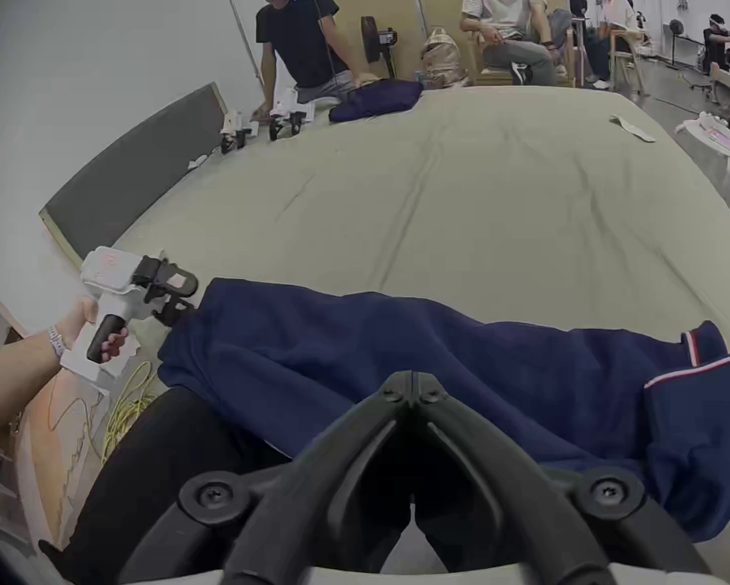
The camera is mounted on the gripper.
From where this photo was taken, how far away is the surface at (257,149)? 100.8 cm
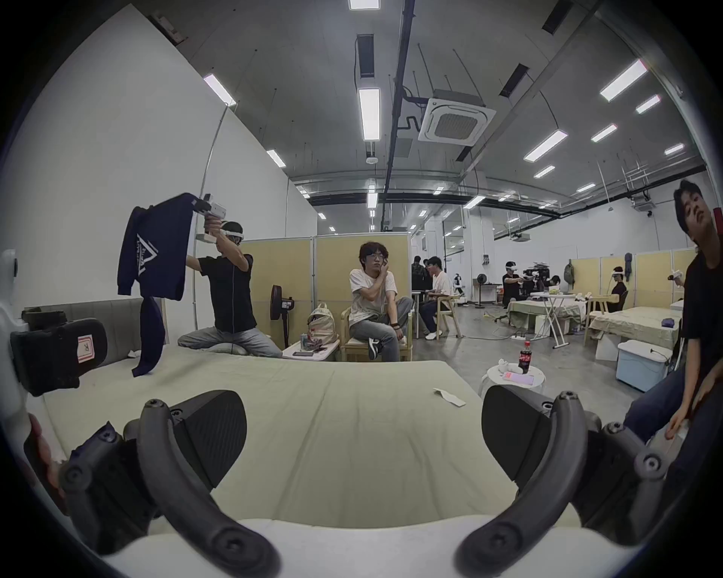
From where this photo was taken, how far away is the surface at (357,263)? 215.6 cm
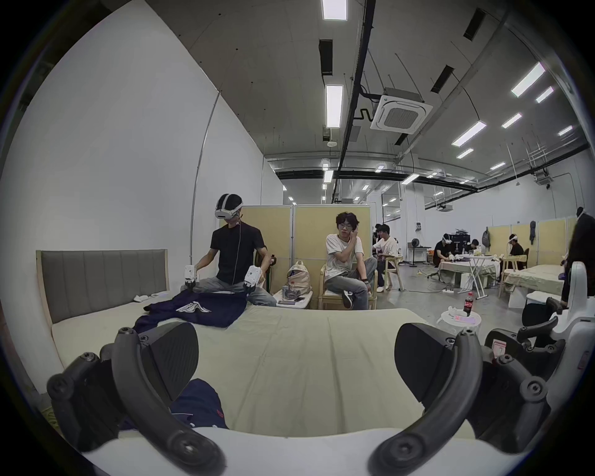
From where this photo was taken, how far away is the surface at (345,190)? 733.4 cm
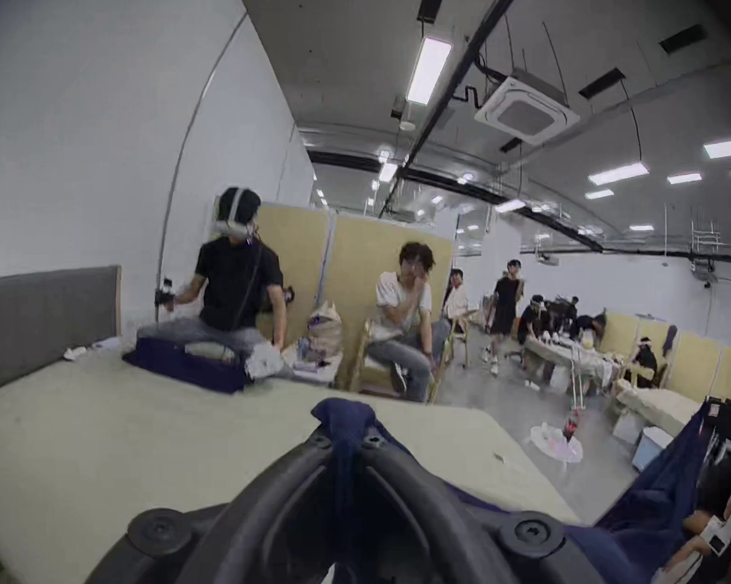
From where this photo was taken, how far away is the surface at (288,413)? 83.7 cm
